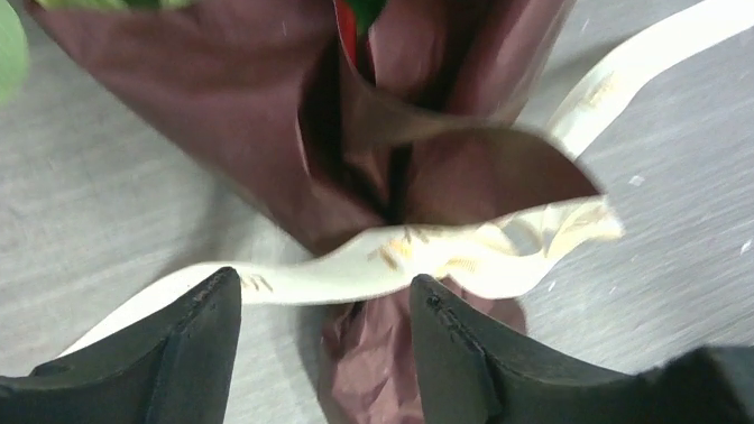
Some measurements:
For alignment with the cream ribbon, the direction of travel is right.
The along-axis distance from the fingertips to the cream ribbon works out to 0.9 cm.
